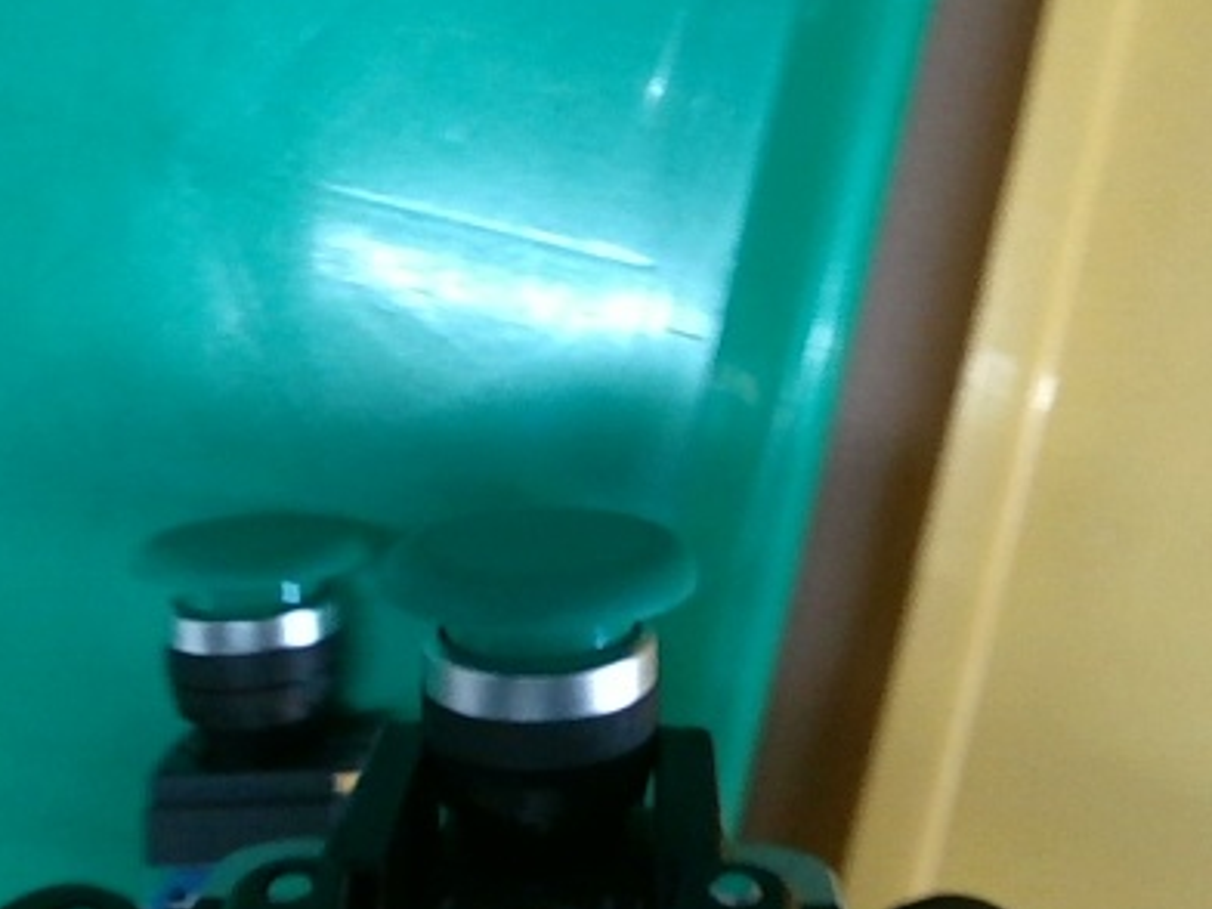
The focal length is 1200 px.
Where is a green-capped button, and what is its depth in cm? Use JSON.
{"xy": [536, 585], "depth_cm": 14.5}
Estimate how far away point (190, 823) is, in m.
0.20
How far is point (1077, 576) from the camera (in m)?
0.23
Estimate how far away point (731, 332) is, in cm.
22.6
